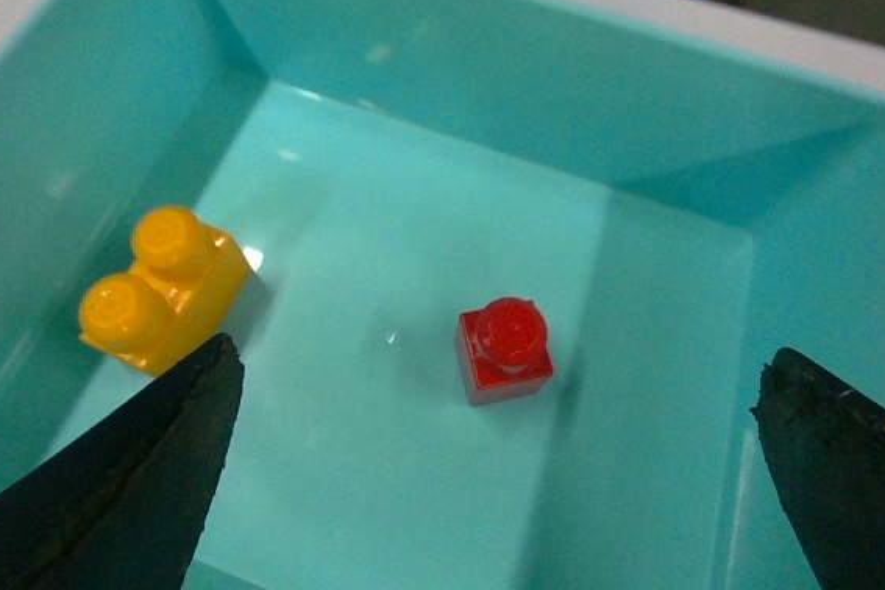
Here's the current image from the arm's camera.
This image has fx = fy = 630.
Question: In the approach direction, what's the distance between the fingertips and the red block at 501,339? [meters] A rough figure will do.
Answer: approx. 0.10 m

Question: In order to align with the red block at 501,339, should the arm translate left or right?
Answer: right

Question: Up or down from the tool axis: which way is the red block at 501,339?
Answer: down

